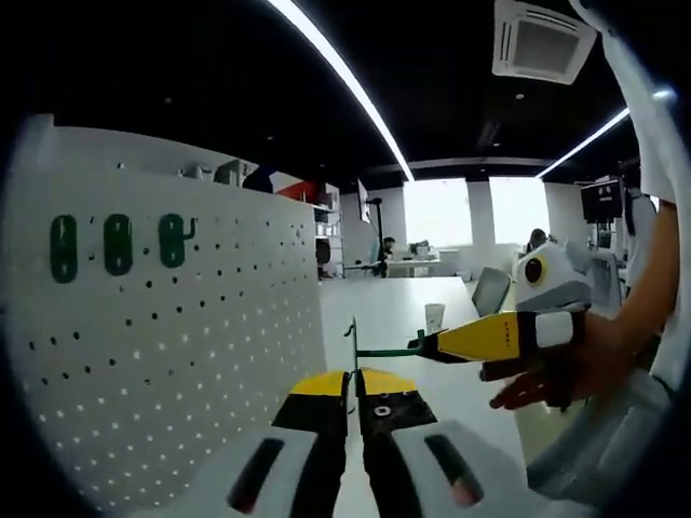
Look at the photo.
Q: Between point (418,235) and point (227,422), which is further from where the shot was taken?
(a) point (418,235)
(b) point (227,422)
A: a
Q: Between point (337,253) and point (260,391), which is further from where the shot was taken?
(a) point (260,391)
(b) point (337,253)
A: b
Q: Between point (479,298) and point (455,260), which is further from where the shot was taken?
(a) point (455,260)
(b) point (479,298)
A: a
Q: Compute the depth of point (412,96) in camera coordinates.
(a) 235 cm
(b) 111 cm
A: a
